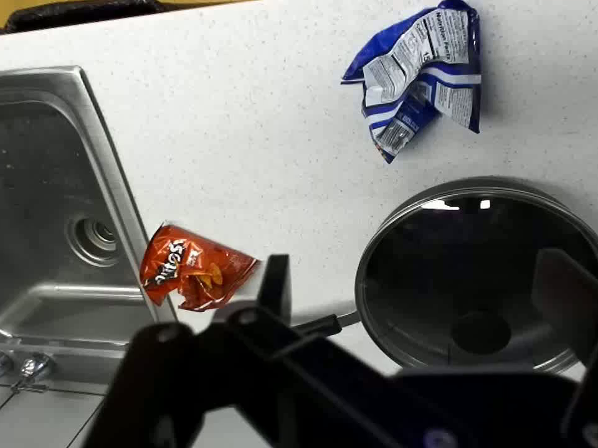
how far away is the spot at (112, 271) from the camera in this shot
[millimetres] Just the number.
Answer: 914
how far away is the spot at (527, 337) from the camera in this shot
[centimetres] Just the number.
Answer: 56.7
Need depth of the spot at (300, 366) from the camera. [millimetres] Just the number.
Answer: 90
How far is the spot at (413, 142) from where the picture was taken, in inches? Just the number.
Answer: 19.6
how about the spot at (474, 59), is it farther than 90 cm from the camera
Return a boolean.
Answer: False
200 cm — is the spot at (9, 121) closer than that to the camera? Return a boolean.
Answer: True
